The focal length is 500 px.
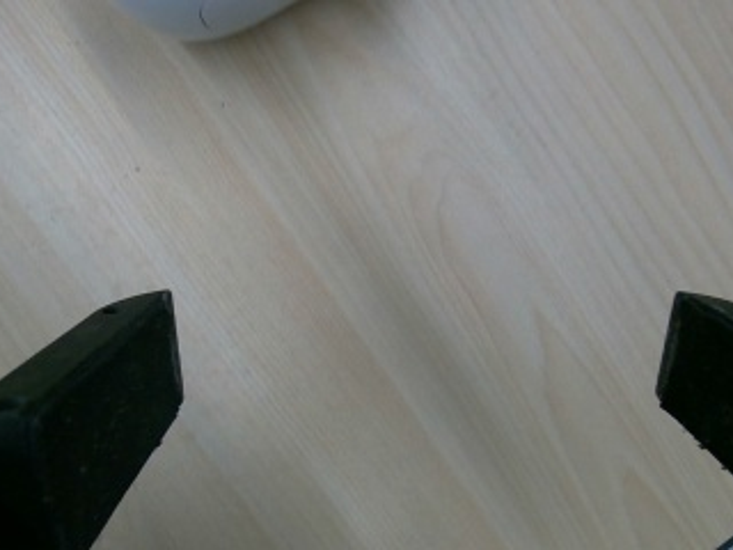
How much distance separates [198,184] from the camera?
0.203m

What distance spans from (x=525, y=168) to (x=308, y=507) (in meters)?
0.173

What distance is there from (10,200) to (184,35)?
3.74 inches

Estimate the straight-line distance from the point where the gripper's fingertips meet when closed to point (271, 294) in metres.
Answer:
0.108

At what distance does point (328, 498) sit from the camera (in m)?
0.215

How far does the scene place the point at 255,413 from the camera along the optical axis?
0.210 metres

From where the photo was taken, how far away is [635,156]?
0.712 feet

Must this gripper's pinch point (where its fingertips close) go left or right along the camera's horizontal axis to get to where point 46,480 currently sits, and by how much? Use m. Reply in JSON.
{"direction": "left", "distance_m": 0.048}

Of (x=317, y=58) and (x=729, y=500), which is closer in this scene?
(x=317, y=58)

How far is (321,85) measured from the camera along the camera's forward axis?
20.4cm

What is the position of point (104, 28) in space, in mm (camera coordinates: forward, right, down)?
(197, -104, -97)

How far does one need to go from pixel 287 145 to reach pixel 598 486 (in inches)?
8.07

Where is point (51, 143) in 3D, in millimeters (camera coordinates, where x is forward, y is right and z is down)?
(198, -124, -52)

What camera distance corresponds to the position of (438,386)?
215mm

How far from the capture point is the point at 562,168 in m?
0.214

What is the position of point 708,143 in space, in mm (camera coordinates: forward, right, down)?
(220, 154, -59)

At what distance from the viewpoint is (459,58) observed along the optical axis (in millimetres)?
208

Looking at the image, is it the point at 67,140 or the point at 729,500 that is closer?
the point at 67,140

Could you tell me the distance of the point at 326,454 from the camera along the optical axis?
21.3 centimetres

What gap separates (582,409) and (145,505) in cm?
19.4

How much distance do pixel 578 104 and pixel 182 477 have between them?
0.232 meters

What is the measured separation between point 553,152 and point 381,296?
0.319 ft

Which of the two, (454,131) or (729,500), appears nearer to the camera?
(454,131)

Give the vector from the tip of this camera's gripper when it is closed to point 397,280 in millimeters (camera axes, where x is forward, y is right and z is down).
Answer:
(99, 2, -4)

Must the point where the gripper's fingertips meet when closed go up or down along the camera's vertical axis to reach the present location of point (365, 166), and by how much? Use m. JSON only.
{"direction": "up", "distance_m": 0.052}
